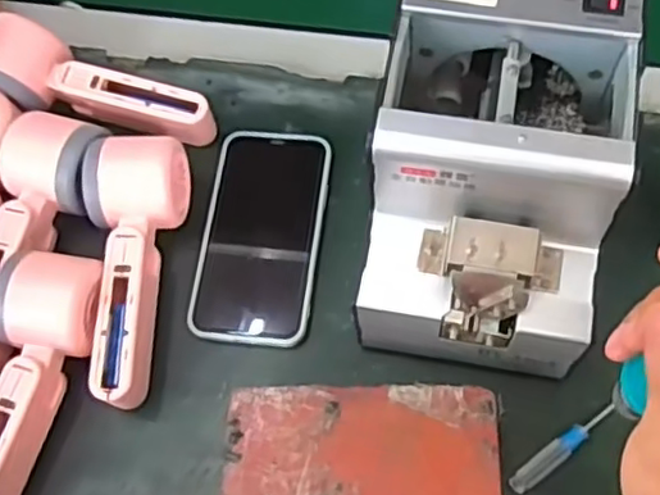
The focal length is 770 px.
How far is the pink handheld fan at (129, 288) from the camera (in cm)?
47.2
